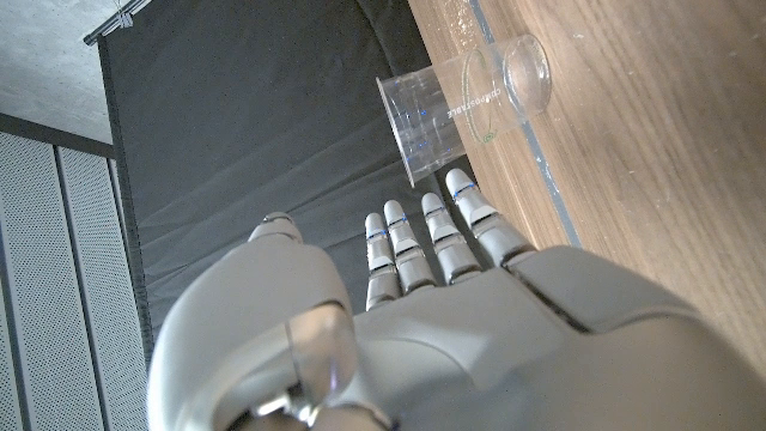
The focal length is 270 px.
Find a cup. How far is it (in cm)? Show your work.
Pixel: (476, 95)
Edge pixels: (394, 132), (549, 84)
Apparent size = sqrt((549 - 394)^2 + (132 - 84)^2) = 162 px
Real size: about 12.6 cm
Distance = focal length * real size / apparent size = 270 * 12.6 / 162 = 21.0 cm
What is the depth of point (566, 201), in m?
0.237
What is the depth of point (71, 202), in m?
1.175
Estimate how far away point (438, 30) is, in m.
0.425
